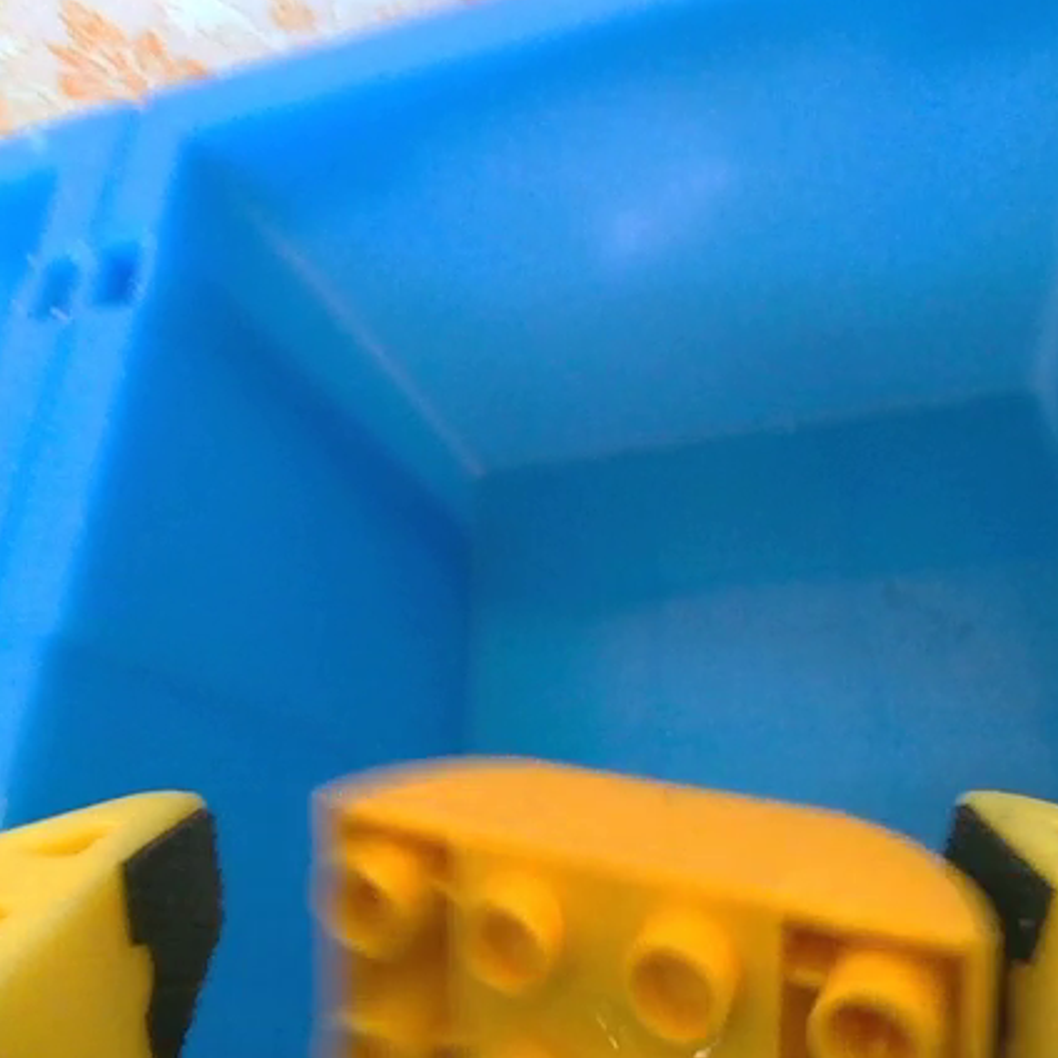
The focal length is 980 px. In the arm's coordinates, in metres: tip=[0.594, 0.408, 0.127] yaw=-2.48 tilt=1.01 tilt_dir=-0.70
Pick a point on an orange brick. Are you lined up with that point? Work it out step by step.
Orange brick: pixel (642, 931)
Spot straight below the gripper: (580, 837)
Error right in the image ≈ 0.009 m
Error up in the image ≈ -0.010 m
Image right, in the arm's axes = (cos(yaw), sin(yaw)) = (cos(-2.48), sin(-2.48)) = (-0.789, -0.614)
Image up, in the arm's axes = (-sin(yaw), cos(yaw)) = (0.614, -0.789)
Move = error right × image right + error up × image up = 0.009 × (-0.789, -0.614) + (-0.010) × (0.614, -0.789) = (-0.013, 0.002) m
New position = tip + move = (0.594, 0.408) + (-0.013, 0.002) = (0.581, 0.410) m
Length of the move = √((-0.013)² + 0.002²) = 0.013 m
Lined up (within 0.02 m)? 0.013 < 0.02, so yes
